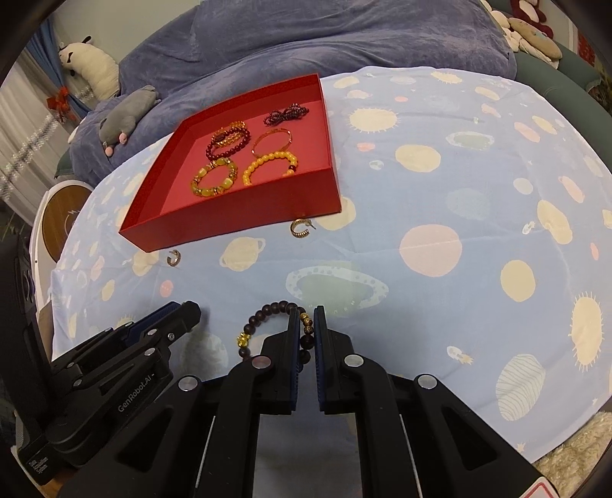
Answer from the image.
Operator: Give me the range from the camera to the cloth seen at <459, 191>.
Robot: 6.9 in
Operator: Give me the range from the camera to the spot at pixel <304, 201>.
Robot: 7.2 in
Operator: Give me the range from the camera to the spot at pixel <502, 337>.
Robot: 4.5 in
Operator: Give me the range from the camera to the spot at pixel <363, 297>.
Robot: 6.2 in
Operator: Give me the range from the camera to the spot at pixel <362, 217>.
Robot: 7.4 in
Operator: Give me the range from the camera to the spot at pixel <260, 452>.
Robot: 4.7 in
